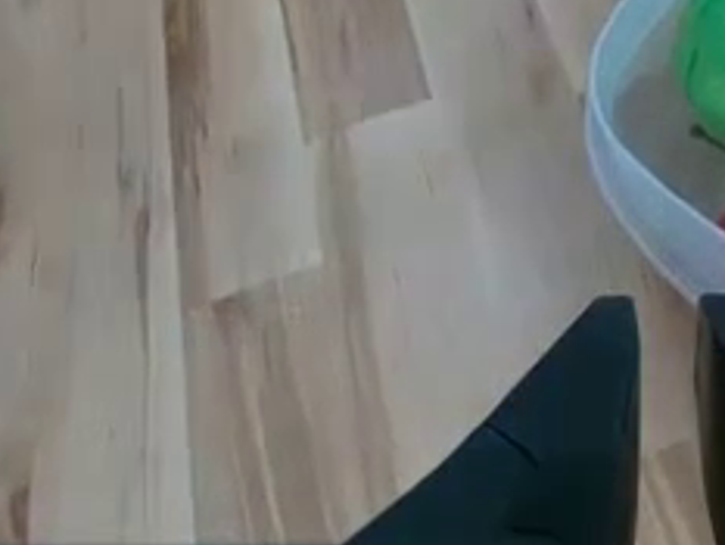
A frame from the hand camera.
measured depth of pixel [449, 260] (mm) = 297
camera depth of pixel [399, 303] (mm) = 295
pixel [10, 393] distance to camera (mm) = 324
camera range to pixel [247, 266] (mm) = 320
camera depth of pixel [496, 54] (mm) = 335
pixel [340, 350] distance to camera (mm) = 294
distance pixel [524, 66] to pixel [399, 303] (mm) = 92
